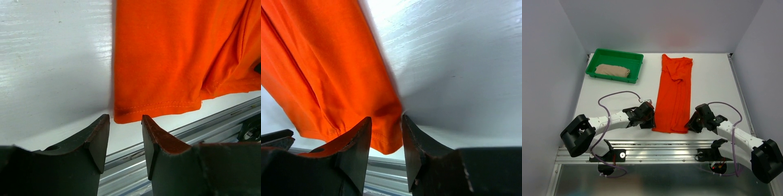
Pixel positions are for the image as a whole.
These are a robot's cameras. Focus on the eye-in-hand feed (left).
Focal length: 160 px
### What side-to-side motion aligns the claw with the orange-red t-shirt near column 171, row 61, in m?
Taken left-right from the claw, the orange-red t-shirt near column 171, row 61 is located 0.047 meters right.

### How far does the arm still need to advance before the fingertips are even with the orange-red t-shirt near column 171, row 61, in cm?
Along the gripper's pointing direction, the orange-red t-shirt near column 171, row 61 lies ahead of the fingertips by 5.1 centimeters.

